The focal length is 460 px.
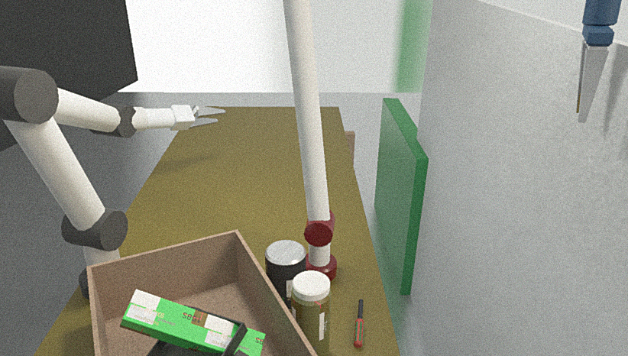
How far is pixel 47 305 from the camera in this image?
2.051 m

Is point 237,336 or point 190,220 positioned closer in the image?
point 237,336

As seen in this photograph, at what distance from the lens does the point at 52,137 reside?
684 millimetres

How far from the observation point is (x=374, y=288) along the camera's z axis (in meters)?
0.905

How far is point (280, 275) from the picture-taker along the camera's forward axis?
80.7 cm

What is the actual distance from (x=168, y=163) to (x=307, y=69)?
31.70 inches

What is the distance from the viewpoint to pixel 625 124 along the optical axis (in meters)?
0.723

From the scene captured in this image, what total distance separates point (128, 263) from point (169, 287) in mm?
95

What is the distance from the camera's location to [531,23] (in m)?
1.015

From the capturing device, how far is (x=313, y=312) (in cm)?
67.9

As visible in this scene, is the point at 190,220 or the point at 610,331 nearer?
the point at 610,331

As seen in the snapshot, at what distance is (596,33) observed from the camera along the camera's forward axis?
643 millimetres

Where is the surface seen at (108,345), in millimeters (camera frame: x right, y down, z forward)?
(-340, 278, 765)

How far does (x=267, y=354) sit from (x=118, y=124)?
60.4 cm

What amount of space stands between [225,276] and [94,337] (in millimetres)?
297

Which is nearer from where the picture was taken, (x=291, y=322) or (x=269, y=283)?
(x=291, y=322)

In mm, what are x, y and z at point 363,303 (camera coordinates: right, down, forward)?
(91, 233, 854)

